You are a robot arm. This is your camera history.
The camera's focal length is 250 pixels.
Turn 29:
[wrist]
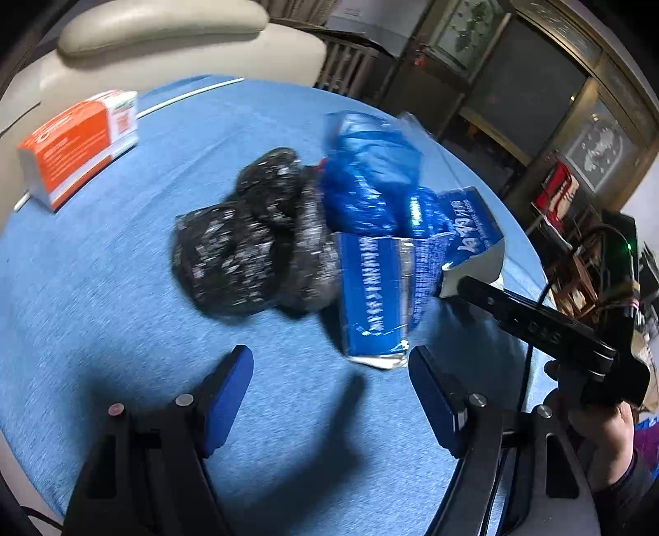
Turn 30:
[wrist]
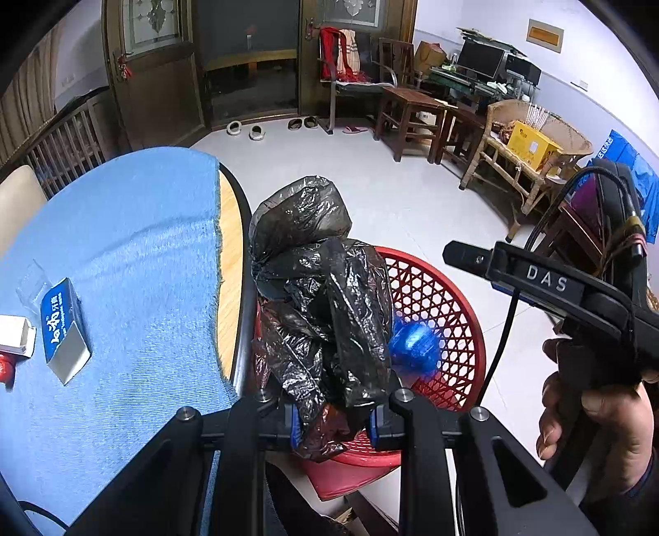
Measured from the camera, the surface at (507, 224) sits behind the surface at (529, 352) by 50 cm.
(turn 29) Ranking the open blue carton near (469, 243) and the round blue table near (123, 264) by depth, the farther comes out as the open blue carton.
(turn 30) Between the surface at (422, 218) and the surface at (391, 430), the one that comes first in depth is the surface at (391, 430).
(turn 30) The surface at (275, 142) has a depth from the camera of 175 cm.
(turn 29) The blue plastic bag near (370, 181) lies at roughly 14 cm from the camera.
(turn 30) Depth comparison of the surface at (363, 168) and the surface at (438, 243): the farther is the surface at (363, 168).
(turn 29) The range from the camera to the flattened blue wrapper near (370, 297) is 14 cm.
